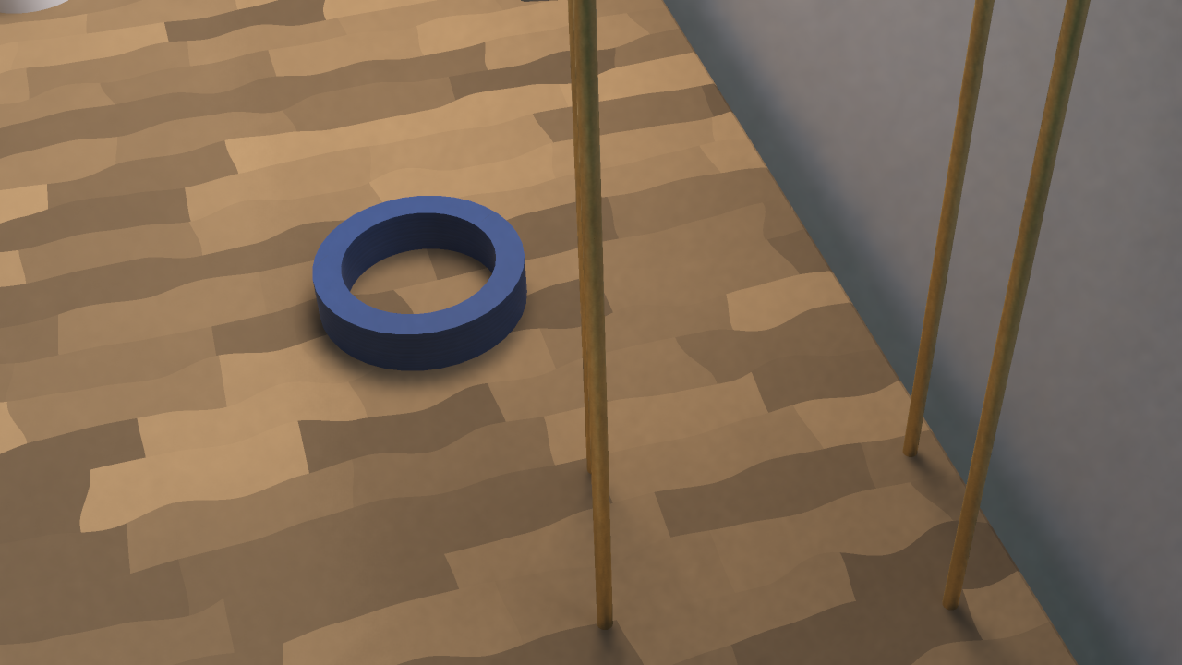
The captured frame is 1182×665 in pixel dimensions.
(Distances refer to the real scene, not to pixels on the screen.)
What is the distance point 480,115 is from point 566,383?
0.730 ft

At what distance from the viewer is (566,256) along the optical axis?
0.816 meters

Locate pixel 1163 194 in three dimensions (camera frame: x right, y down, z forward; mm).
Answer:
(196, -47, 543)

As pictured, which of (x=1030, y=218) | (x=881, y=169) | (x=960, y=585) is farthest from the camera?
(x=881, y=169)

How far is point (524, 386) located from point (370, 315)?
8.0 cm

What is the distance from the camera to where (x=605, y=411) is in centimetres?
55.9

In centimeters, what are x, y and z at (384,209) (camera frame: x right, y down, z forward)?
(-10.5, -6.3, 80.9)

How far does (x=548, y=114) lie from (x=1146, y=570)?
0.436 meters

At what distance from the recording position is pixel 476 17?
0.983m

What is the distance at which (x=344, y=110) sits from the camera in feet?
2.999

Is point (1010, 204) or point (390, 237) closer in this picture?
point (1010, 204)

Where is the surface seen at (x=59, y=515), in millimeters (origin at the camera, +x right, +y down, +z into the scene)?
(-233, 80, 697)

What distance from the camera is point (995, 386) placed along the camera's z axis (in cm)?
55.9

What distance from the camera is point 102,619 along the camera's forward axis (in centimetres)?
65.6

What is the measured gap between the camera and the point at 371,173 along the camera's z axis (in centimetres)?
87.1

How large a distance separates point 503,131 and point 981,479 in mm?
397

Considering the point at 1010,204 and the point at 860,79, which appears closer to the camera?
the point at 1010,204

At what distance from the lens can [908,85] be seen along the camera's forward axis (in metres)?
0.726

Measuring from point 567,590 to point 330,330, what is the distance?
0.193m

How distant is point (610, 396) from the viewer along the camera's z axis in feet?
2.433

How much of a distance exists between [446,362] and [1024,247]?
0.322 meters

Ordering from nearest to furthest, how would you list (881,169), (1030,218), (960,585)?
(1030,218), (960,585), (881,169)
